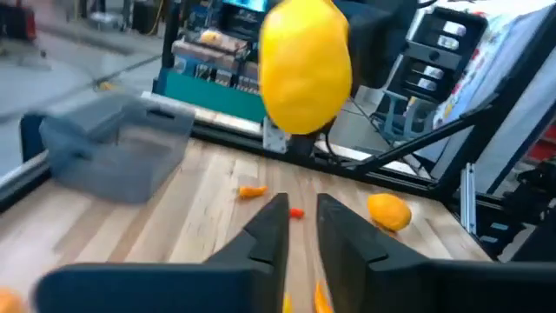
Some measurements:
Relative to the camera, pixel (339, 227) sits at a depth of 3.0 inches.
In this image, the depth of pixel (244, 156) is roughly 22.9 inches.
Pixel (326, 36) has a depth from the camera of 4.9 inches.
The distance from the camera to pixel (54, 171) comes out to 13.8 inches.
The distance of pixel (477, 246) from pixel (237, 189) is about 18.4 inches.
Comparing pixel (237, 189) with pixel (343, 174), the nearer to the camera is pixel (237, 189).
Along the camera's viewing axis, pixel (477, 246) is 21.0 inches out.
